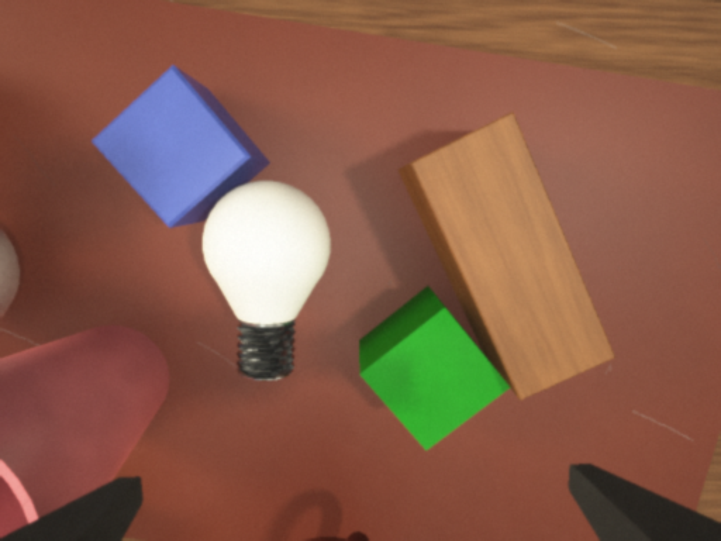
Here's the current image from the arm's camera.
Q: does the camera sit more than 70 mm from the cube at pixel [180, 148]
Yes or no?
A: yes
Q: At what distance from the camera does the block at pixel [428, 368] appear?
A: about 189 mm
Q: Of the point at [493, 159] and the point at [138, 42], which is a longer way from the camera?
A: the point at [138, 42]
Q: Let me know the depth of the cup at pixel [73, 417].
A: about 152 mm
Q: Looking at this photo, is the point at [678, 51] or the bulb at pixel [266, 268] farther from where the picture was taken?
A: the point at [678, 51]
